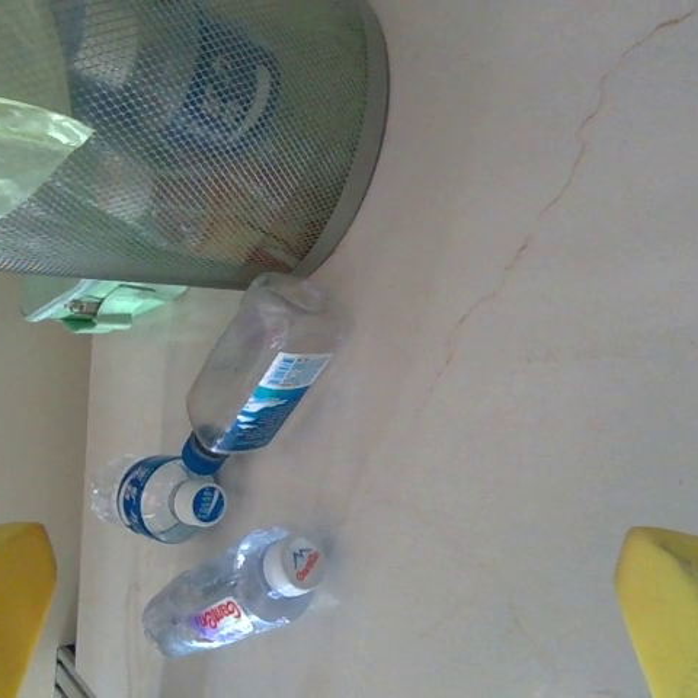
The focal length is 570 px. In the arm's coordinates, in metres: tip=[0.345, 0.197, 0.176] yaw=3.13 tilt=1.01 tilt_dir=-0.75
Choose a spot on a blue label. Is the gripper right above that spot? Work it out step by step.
Blue label: at (144, 468)
Where the gripper would land: (689, 489)
Error right in the picture ≈ -0.343 m
Error up in the picture ≈ -0.009 m, ignoring height (the point only appears above the landing spot because of the viewpoint)
Picture right, in the arm's axes = (cos(yaw), sin(yaw)) = (cos(3.13), sin(3.13)) = (-1.000, 0.012)
Picture up, in the arm's axes = (-sin(yaw), cos(yaw)) = (-0.012, -1.000)
Move = error right × picture right + error up × picture up = -0.343 × (-1.000, 0.012) + (-0.009) × (-0.012, -1.000) = (0.343, 0.005) m
New position = tip + move = (0.345, 0.197) + (0.343, 0.005) = (0.688, 0.202) m
Distance to move = √(0.343² + 0.005²) = 0.343 m
Lined up (within 0.02 m)? 0.343 ≥ 0.02, so no
